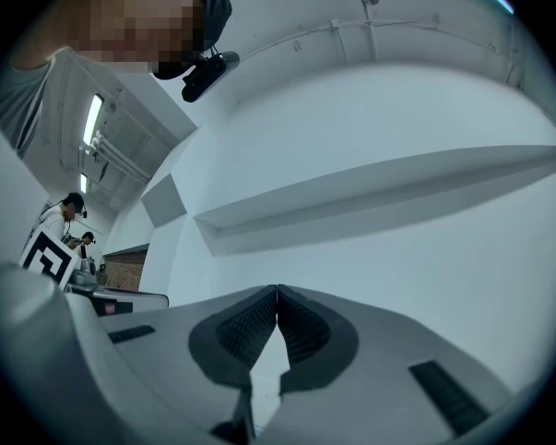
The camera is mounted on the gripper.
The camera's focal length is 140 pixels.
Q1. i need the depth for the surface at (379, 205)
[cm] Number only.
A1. 42.8

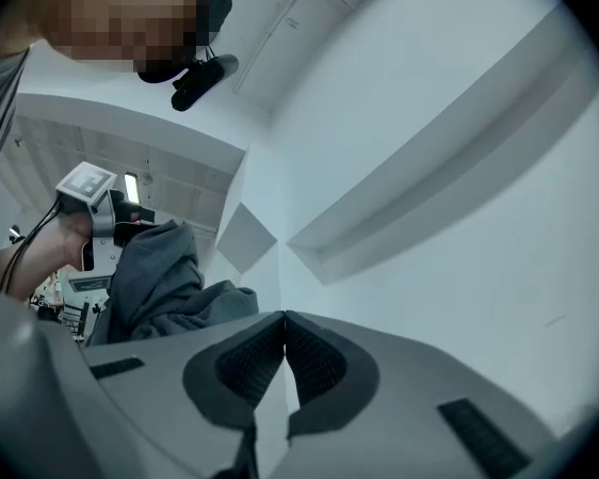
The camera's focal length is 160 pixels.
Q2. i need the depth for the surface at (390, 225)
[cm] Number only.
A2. 43.7

